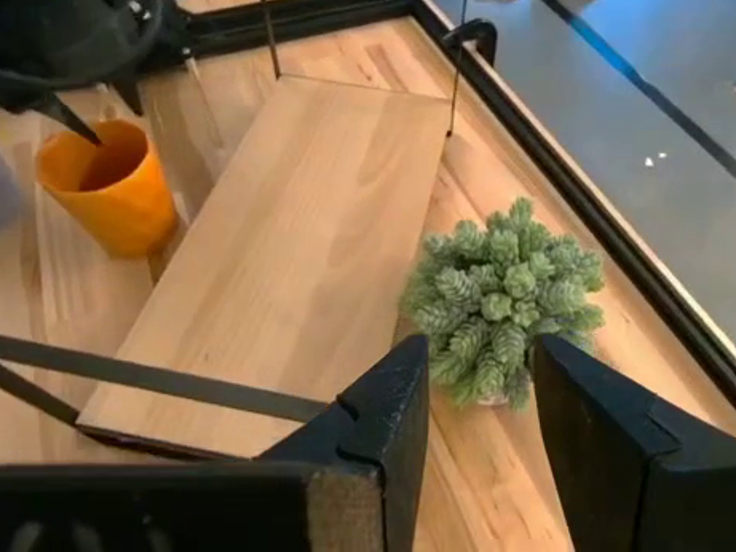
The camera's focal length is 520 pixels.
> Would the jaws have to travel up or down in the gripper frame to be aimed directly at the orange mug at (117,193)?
The gripper should go down.
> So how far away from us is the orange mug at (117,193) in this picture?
It's 409mm away.
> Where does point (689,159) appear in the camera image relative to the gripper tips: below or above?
Point (689,159) appears above the gripper tips in the camera image.
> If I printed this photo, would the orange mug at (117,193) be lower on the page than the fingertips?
No.
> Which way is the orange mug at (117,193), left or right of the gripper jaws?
It's left for the orange mug at (117,193).
